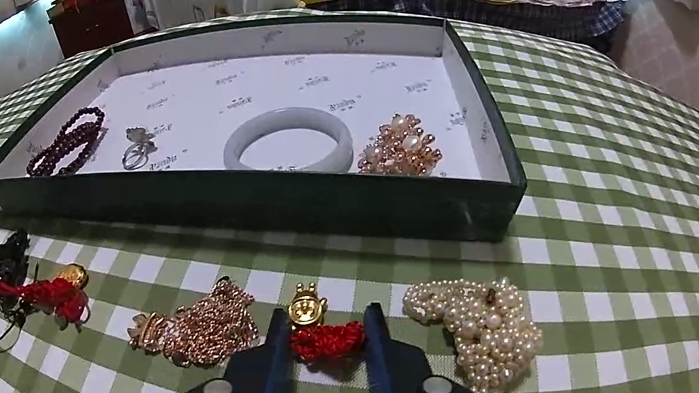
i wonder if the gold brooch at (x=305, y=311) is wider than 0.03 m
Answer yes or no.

no

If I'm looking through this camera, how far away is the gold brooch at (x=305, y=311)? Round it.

Looks like 0.13 m.

